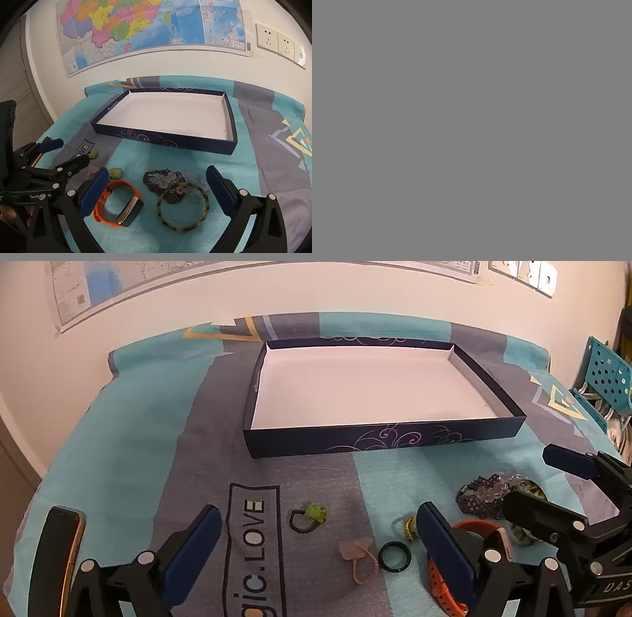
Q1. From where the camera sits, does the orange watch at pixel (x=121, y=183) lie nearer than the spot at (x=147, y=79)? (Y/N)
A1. Y

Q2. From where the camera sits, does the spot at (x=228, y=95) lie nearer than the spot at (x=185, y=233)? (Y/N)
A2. N

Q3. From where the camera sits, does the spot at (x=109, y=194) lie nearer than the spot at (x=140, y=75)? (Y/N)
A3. Y

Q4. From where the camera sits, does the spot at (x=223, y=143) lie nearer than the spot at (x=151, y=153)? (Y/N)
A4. Y

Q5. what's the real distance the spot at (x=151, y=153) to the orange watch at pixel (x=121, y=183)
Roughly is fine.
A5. 3 in

